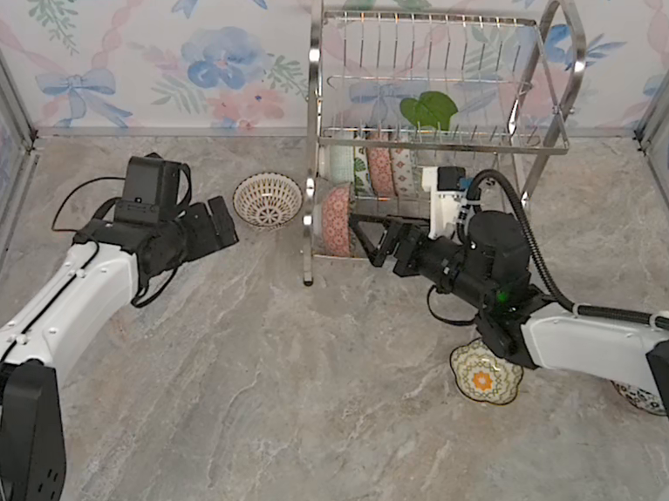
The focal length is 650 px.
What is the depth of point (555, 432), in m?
0.880
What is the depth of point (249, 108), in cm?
123.0
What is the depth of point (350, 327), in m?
0.978
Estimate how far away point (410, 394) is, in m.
0.914
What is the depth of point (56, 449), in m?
0.475
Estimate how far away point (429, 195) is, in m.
0.808
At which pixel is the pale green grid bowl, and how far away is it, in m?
(342, 156), 1.017 m
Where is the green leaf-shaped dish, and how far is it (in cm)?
(433, 110), 87.4 cm
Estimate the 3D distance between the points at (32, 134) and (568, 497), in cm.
108.2
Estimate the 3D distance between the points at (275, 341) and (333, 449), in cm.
17.6
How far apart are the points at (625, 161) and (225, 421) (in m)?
0.852
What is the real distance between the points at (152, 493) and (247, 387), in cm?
18.1
